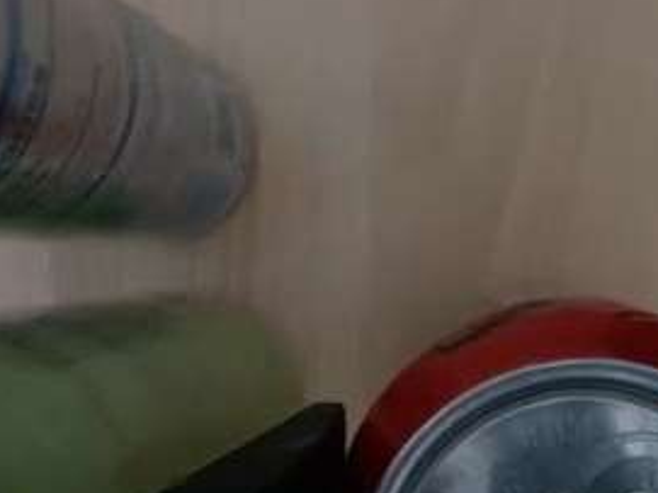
Q: Let me know the depth of the green can @ (40, 389).
A: Judging by eye, the green can @ (40, 389) is 11.7 cm from the camera.
Q: how far is the green can @ (40, 389) from the spot at pixel (275, 265) in real life
A: The distance of the spot at pixel (275, 265) from the green can @ (40, 389) is about 10.8 cm.
Q: how far is the spot at pixel (581, 212) from the spot at pixel (411, 151) in real life
A: The straight-line distance between the spot at pixel (411, 151) and the spot at pixel (581, 212) is 4.9 cm.
Q: What depth would a depth sensor at the camera report for the spot at pixel (581, 212)?
A: The range from the camera to the spot at pixel (581, 212) is 20.7 cm.
